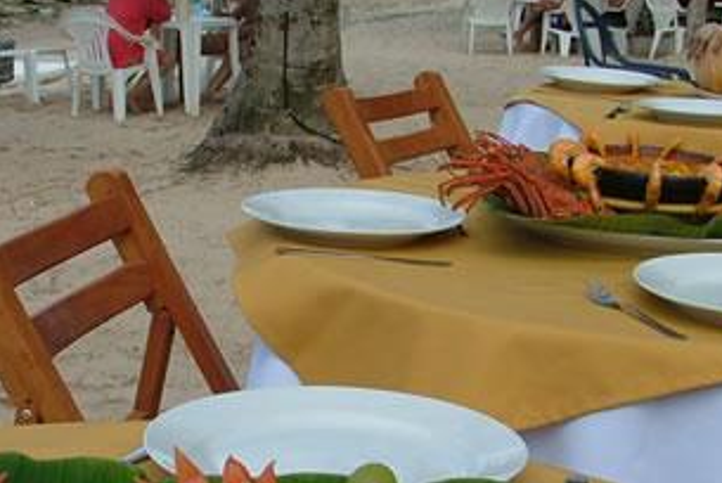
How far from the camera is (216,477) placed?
4.11 ft

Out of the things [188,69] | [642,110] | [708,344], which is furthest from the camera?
[188,69]

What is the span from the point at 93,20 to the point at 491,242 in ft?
28.0

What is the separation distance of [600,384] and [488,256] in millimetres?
513

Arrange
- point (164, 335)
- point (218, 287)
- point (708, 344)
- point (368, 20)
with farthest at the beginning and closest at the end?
point (368, 20)
point (218, 287)
point (164, 335)
point (708, 344)

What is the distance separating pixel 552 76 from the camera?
449 cm

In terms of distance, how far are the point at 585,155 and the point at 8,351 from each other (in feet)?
3.38

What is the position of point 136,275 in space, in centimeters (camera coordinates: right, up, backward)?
(-38, -6, -238)

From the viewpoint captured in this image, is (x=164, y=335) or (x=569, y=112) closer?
(x=164, y=335)

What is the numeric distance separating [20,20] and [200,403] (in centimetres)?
2687

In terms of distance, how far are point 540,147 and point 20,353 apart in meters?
2.63

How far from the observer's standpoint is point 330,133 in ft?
26.9

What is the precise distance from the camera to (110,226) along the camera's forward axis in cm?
235

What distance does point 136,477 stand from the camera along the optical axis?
1.26 metres

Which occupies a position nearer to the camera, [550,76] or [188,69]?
[550,76]

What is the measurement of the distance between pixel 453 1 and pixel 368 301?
77.8 ft

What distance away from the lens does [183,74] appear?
10.9 m

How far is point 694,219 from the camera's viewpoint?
2.38m

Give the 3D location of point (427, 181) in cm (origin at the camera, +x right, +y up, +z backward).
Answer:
(13, 12, -291)

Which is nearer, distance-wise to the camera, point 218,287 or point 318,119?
point 218,287

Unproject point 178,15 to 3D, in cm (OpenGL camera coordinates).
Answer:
(-141, 174, -1110)

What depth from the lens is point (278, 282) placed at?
2.15m

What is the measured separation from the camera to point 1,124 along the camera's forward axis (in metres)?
10.2
